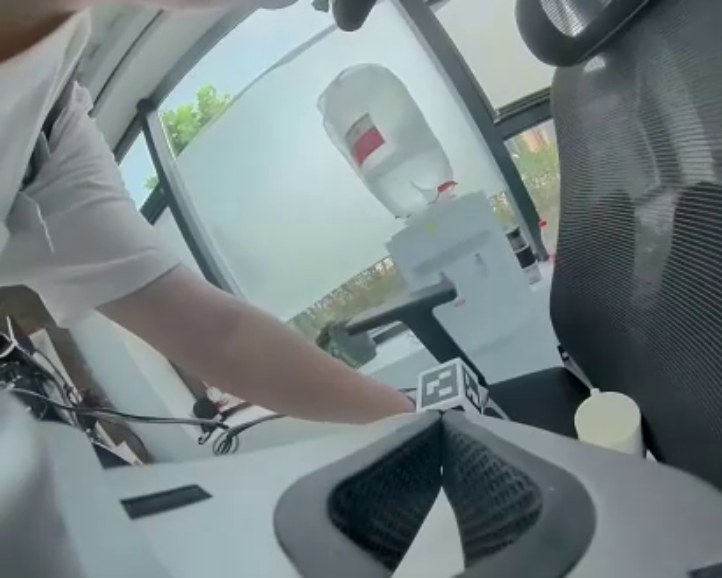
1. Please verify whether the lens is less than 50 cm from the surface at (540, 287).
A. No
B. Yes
A
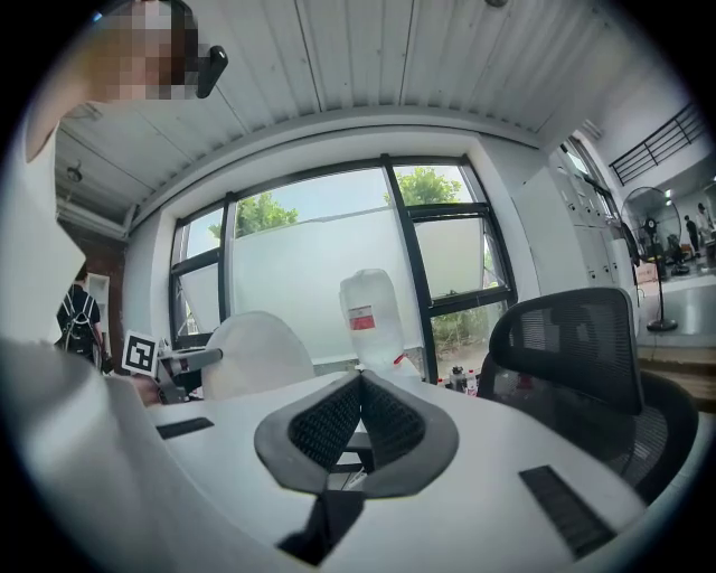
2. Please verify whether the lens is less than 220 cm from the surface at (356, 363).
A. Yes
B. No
A
